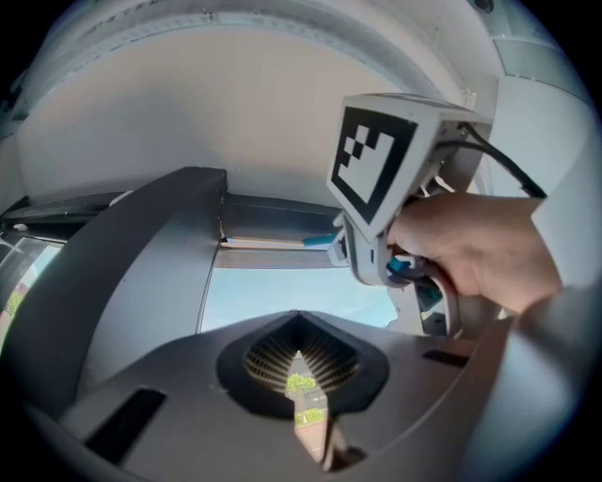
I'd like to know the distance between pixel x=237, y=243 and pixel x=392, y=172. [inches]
9.5 inches
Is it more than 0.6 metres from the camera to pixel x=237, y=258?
no
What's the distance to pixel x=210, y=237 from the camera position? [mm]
168 millimetres
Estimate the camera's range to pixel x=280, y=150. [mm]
207 millimetres
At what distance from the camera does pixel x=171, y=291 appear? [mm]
77 millimetres
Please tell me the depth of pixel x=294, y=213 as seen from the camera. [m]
0.244 metres
